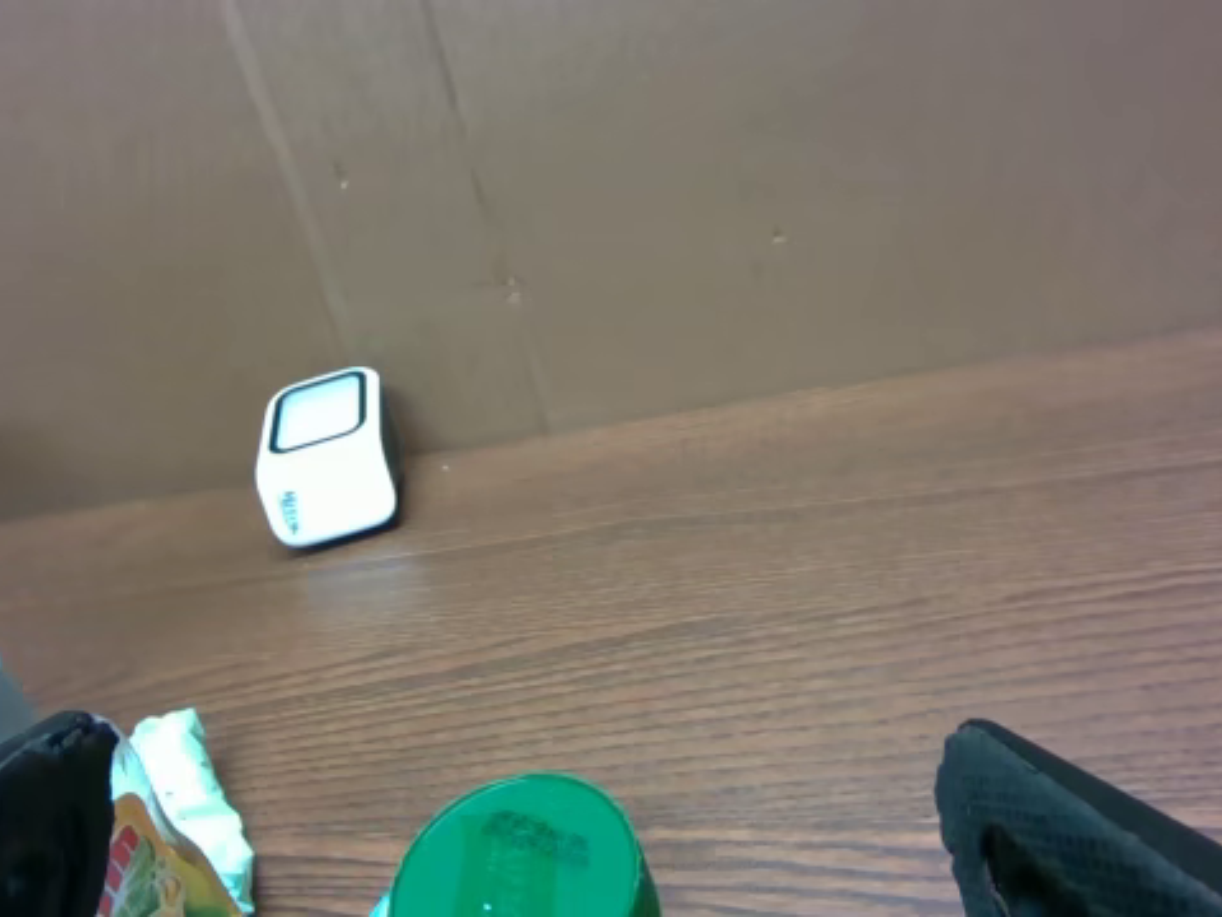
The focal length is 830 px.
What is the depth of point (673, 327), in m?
0.605
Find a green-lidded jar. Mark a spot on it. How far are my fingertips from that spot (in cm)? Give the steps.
Where the fingertips would meet: at (543, 758), depth ≈ 9.5 cm
Green-lidded jar: at (528, 852), depth ≈ 20.9 cm
Ahead = object depth − fingertip depth = 20.9 − 9.5 = 11.4 cm
Right of the fingertips ≈ -0.4 cm
Down from the fingertips ≈ 6.6 cm
Total distance = √(ahead² + right² + down²) = √(11.4² + (-0.4)² + 6.6²) = 13.2 cm
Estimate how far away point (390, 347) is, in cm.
65.9
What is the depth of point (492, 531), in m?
0.540
